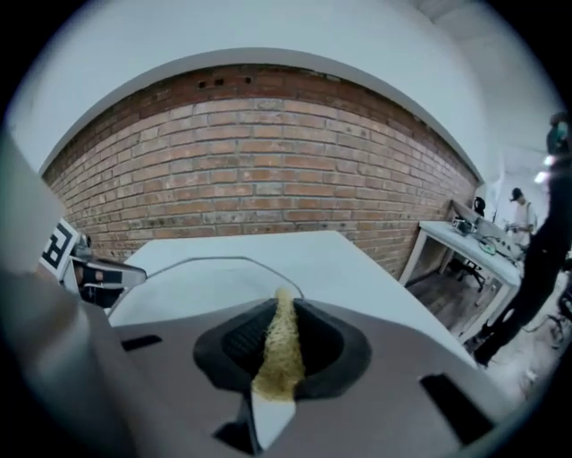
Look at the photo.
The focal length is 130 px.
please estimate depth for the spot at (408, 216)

77 cm

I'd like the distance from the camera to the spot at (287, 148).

51 cm

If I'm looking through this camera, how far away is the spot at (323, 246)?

44 cm

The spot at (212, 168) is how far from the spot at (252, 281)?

48 cm

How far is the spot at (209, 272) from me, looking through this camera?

31 cm

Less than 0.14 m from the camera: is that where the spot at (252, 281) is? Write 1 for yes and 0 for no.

0

